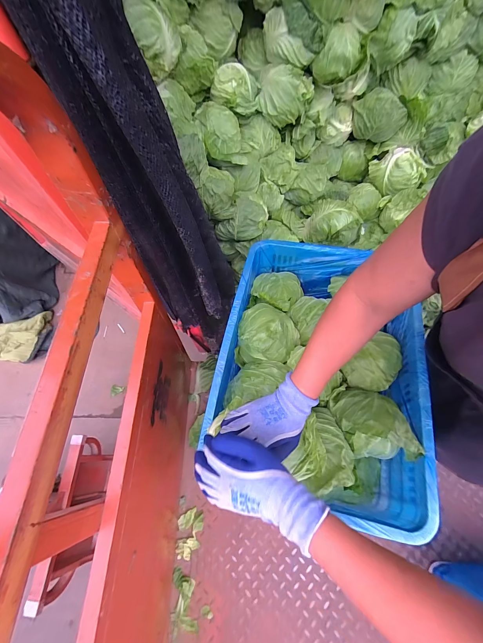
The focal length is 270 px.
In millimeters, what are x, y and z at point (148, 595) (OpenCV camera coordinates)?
(-311, 921, 899)

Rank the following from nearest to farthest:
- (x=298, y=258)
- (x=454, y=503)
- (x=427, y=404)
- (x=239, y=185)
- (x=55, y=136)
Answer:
(x=55, y=136), (x=427, y=404), (x=298, y=258), (x=239, y=185), (x=454, y=503)

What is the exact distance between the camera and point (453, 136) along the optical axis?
3.108ft

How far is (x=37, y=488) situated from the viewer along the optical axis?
12.27 inches

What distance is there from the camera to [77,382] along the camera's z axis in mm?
375

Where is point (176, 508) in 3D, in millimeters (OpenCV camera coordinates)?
(-250, 716, 1023)

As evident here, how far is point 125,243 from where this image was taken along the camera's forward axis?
538mm

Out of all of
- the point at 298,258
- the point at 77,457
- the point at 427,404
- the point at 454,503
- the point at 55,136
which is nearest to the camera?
the point at 55,136

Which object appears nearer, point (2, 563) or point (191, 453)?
point (2, 563)

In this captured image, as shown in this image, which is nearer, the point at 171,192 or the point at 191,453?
the point at 171,192

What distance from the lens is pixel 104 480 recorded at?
1873mm

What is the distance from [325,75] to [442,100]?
52.1 centimetres

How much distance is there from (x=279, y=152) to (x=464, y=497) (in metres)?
1.41

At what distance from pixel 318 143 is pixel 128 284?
89.3 cm

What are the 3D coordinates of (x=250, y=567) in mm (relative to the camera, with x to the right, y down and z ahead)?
(31, 863, 938)

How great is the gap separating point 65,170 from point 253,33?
0.80 metres

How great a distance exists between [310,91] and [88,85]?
2.348ft

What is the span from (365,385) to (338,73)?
0.90 metres

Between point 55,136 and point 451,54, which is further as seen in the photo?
point 451,54

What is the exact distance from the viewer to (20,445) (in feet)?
1.03

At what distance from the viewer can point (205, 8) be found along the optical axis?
71.5 centimetres

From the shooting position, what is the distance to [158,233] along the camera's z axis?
588 mm

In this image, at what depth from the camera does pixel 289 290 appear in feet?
2.35
